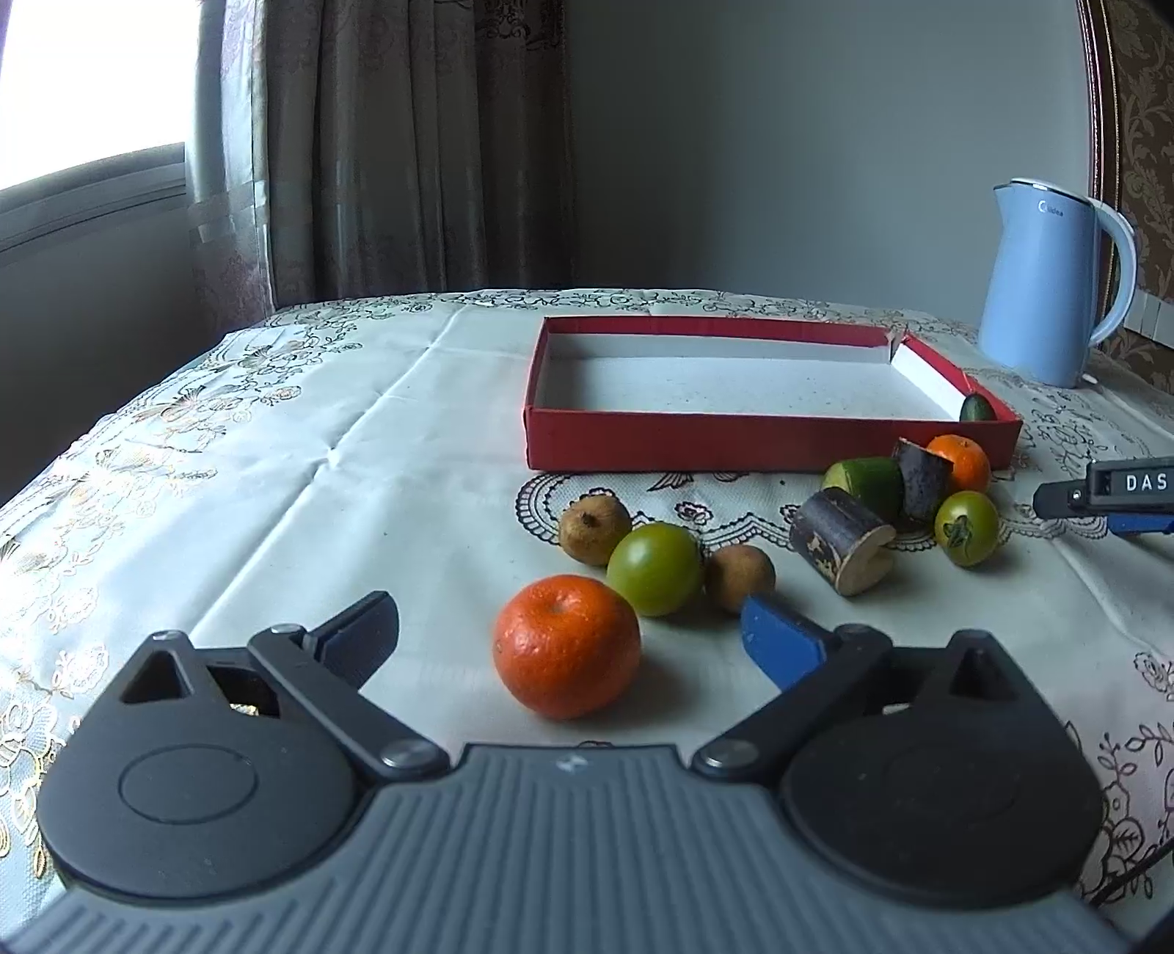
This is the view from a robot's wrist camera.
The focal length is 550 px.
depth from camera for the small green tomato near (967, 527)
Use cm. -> 19.4 cm
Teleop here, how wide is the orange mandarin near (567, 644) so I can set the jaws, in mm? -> 43 mm
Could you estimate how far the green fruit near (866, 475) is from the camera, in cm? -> 22.1 cm
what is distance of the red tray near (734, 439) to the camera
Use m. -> 0.265 m
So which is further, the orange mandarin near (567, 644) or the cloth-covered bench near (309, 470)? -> the cloth-covered bench
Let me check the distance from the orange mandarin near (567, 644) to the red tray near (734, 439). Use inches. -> 6.3 in
